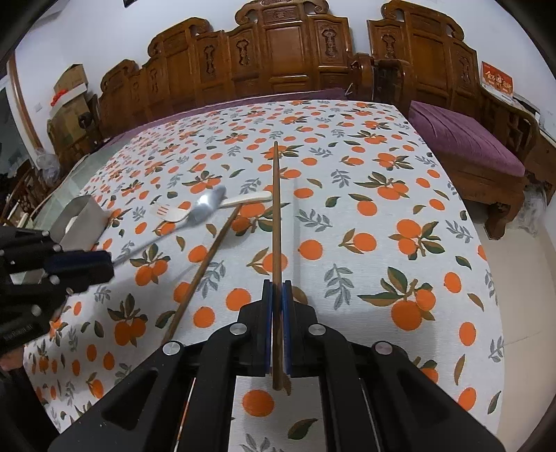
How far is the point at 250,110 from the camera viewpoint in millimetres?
486

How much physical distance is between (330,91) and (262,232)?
1.012 m

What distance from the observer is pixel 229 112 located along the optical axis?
1.673 ft

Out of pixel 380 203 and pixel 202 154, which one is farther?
pixel 202 154

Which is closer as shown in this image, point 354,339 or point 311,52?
point 354,339

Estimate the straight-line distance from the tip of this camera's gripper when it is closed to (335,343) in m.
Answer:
0.063

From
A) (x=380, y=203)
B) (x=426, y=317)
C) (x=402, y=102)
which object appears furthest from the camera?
(x=402, y=102)

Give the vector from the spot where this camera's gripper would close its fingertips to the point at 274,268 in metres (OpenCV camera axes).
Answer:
(-0.002, -0.015, 0.003)

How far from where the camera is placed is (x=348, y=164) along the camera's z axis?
26.2 centimetres

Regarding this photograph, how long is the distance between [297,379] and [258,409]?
0.035 meters

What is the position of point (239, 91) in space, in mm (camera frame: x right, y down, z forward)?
(-212, -824, 1021)

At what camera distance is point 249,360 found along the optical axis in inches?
2.64

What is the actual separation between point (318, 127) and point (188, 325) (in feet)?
1.208

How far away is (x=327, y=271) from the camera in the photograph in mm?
169

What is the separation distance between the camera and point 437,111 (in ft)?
2.126

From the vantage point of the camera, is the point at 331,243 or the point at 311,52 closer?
the point at 331,243

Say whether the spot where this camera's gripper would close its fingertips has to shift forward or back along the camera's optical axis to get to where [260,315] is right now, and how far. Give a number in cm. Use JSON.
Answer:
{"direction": "back", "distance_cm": 4.1}

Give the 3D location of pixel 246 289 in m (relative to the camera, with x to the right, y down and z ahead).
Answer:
(-0.024, 0.044, 0.170)

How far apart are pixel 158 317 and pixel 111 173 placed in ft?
1.586

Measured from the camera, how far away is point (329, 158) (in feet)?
0.910

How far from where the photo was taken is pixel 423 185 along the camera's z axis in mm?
219

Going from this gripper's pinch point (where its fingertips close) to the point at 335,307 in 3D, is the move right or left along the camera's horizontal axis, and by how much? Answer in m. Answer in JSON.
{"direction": "right", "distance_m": 0.043}

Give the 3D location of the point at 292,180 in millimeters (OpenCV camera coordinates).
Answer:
(19, -65, 253)

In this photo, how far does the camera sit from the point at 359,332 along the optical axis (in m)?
0.133

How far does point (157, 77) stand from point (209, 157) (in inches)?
54.87

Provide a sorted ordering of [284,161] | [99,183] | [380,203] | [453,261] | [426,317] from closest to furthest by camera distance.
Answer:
1. [426,317]
2. [453,261]
3. [380,203]
4. [284,161]
5. [99,183]

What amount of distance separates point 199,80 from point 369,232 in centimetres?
138.4
